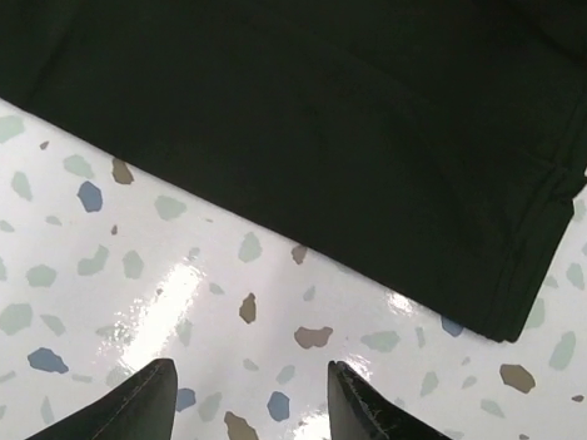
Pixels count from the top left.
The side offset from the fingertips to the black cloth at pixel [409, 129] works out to 75mm to the right.
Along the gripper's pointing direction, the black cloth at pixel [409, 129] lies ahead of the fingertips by 139mm.
